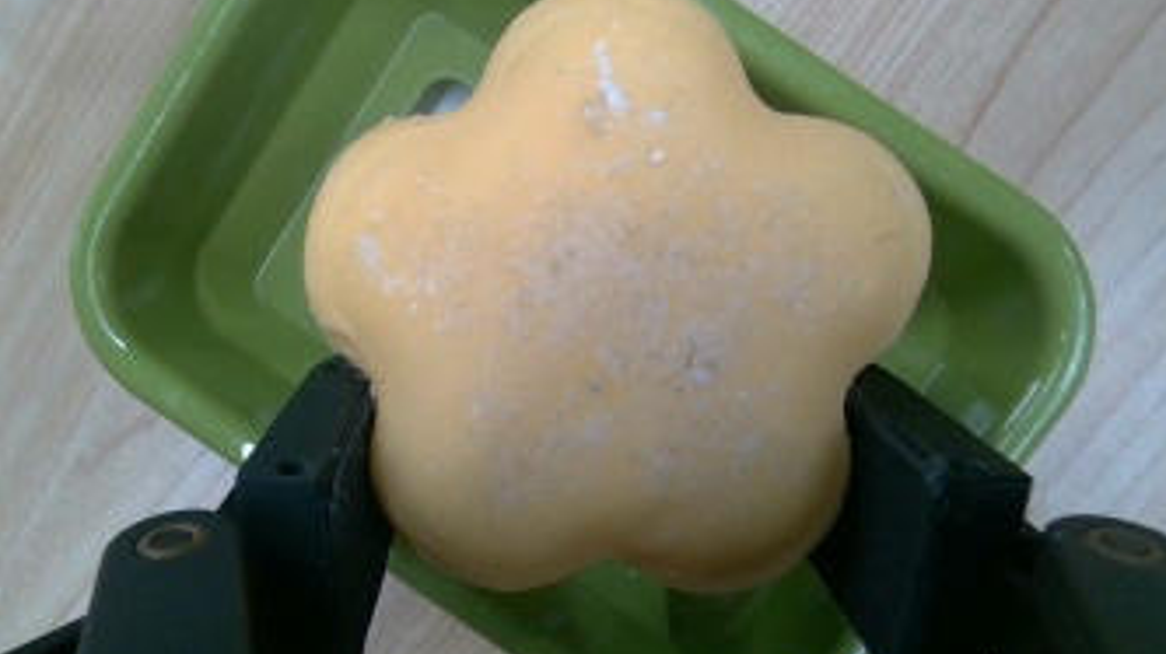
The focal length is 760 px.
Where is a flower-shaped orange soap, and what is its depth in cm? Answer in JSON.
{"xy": [614, 260], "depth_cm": 6.3}
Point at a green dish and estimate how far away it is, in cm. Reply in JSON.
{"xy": [316, 54], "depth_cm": 11.9}
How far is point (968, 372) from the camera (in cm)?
11.2
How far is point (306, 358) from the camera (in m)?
0.13
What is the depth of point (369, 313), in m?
0.07
